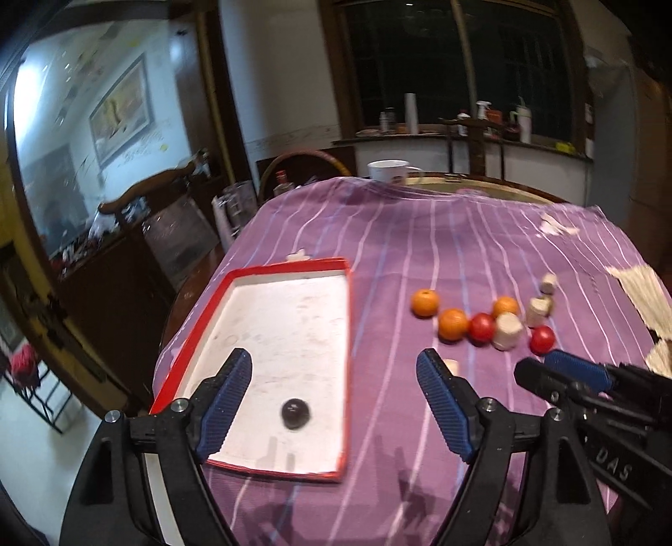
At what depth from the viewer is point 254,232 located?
531 mm

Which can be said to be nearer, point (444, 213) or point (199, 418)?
point (199, 418)

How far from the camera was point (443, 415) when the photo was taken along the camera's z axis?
8.1 cm

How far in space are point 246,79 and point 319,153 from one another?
88.3 cm

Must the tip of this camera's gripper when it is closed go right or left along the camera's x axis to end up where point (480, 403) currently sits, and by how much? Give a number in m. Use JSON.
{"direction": "right", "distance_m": 0.049}

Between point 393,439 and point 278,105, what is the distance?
2028 millimetres

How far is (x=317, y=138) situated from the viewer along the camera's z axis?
1639 mm

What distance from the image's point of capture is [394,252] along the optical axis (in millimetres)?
420

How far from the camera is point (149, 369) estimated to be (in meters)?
1.012

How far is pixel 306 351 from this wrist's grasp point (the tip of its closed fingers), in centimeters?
16.3

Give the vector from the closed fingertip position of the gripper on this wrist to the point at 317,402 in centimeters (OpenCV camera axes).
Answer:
(-1.6, 8.0, 9.8)

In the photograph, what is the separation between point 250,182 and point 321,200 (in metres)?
0.211

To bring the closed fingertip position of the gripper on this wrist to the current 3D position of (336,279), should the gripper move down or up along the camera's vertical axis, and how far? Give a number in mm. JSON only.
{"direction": "up", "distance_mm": 39}

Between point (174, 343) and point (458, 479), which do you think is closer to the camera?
point (458, 479)

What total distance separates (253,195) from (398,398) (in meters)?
0.618

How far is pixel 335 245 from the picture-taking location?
1.536ft

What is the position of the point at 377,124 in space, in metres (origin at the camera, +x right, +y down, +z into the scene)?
(0.297, -1.089, 1.538)

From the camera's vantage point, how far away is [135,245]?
0.561m

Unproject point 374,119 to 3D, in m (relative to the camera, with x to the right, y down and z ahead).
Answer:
(0.271, -1.125, 1.526)

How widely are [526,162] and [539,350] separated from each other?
168.7 cm

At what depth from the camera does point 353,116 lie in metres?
1.495

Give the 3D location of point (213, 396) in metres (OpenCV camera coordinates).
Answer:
(-0.042, 0.039, 0.076)

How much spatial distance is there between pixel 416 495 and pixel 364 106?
1.941 m

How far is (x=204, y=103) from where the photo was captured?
1.190m

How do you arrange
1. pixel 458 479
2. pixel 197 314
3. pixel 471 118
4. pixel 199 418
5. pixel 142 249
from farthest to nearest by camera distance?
pixel 471 118 → pixel 142 249 → pixel 197 314 → pixel 458 479 → pixel 199 418

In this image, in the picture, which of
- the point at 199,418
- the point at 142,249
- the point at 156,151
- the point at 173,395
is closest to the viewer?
the point at 199,418

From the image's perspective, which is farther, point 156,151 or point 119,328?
point 156,151
